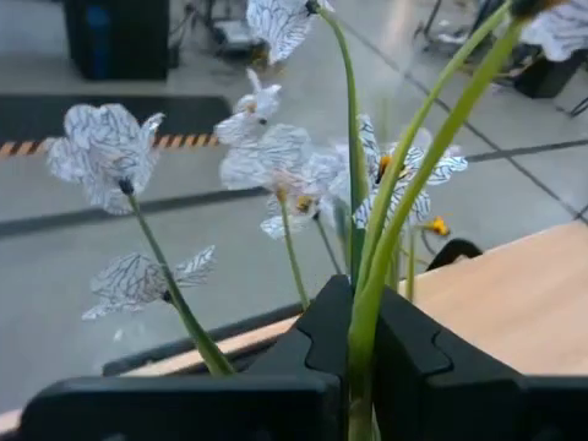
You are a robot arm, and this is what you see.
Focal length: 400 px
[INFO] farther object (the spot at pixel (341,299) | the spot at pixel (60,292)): spot at pixel (60,292)
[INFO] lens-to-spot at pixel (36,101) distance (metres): 2.18
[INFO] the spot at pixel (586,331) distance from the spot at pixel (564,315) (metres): 0.02
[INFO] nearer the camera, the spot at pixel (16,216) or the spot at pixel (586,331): spot at pixel (586,331)
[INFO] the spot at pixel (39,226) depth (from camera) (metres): 1.64
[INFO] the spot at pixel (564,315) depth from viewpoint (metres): 0.37
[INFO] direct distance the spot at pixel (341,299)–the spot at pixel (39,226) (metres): 1.86
